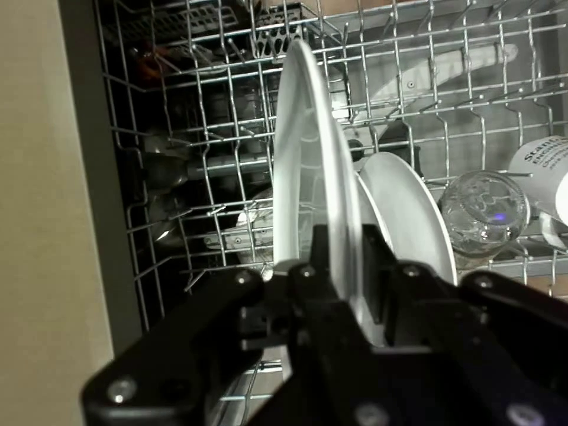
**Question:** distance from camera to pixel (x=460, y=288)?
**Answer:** Its depth is about 130 mm.

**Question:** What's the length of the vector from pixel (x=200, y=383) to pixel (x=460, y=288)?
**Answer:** approx 81 mm

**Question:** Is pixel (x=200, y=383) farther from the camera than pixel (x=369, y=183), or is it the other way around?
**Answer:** Pixel (x=369, y=183) is deeper.

